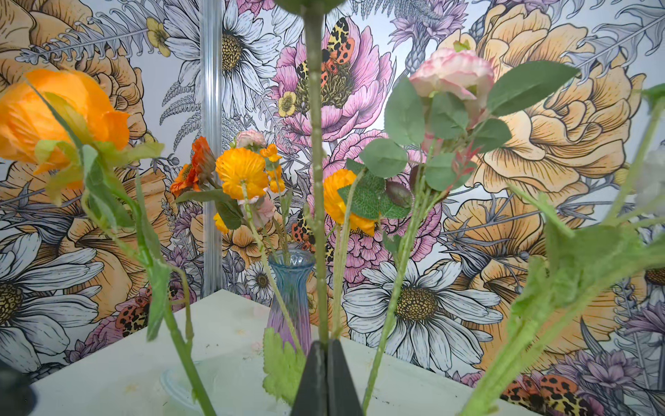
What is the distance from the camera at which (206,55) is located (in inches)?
26.23

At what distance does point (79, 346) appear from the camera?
0.517 m

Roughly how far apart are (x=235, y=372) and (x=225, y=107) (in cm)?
66.6

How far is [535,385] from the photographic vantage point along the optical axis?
0.463 m

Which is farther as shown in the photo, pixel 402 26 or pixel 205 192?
pixel 402 26

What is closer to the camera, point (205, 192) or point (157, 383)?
point (205, 192)

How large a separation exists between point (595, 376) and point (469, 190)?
383mm

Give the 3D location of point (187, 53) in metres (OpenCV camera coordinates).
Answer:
(-0.373, -0.422, 0.629)

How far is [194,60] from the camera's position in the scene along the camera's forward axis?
64.6cm

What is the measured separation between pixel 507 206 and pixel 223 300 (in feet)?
2.506

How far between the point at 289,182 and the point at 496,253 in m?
0.508

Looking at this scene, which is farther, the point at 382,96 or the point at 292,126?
the point at 292,126

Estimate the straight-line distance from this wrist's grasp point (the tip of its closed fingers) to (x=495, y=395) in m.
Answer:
0.111

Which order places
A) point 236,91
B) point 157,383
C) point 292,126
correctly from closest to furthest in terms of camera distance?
point 157,383
point 292,126
point 236,91

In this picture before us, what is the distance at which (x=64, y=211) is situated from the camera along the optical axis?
0.464m

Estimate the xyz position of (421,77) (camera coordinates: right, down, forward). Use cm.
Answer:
(8.0, -11.2, 19.4)

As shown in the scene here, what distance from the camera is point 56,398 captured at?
39.4 cm

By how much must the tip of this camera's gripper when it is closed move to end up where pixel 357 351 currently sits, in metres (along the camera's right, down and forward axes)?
(0.077, 0.245, 0.469)

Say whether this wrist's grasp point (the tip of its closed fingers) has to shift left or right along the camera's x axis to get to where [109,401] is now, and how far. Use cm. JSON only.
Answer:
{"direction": "left", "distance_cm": 37.1}

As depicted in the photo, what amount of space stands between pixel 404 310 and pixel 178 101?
775mm

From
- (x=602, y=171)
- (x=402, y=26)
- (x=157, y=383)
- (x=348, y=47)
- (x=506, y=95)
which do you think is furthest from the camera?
(x=348, y=47)

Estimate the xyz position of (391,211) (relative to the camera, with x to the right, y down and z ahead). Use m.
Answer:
(0.059, -0.007, 0.211)

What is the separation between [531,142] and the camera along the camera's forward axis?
423mm

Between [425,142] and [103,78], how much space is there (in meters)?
0.655

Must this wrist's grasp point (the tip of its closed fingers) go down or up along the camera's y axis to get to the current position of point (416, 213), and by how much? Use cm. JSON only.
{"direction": "up", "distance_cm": 5.5}

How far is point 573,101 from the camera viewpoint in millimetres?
394

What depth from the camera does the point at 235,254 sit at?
0.777 m
